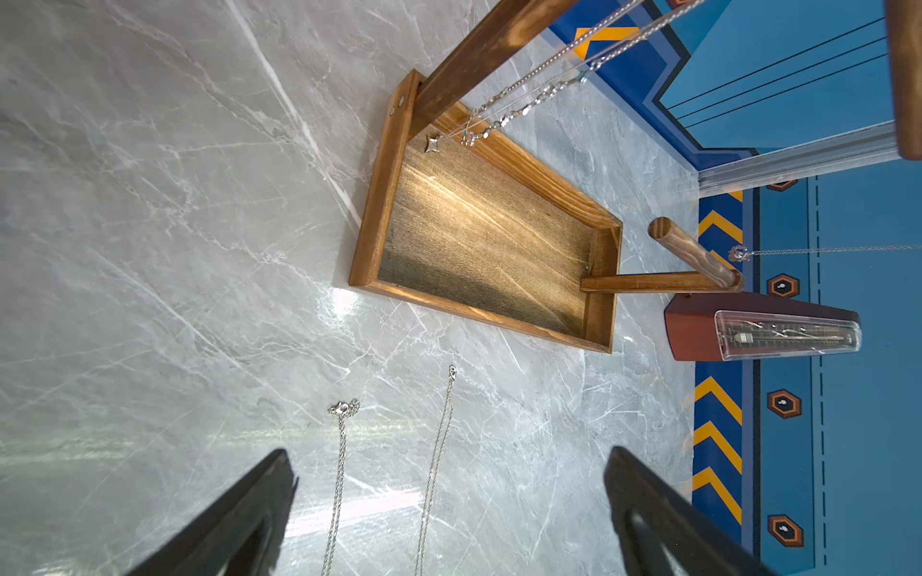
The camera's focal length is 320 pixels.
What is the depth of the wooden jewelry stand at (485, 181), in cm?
28.1
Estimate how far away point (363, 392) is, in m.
0.238
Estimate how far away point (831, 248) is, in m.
0.552
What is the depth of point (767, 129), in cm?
55.2
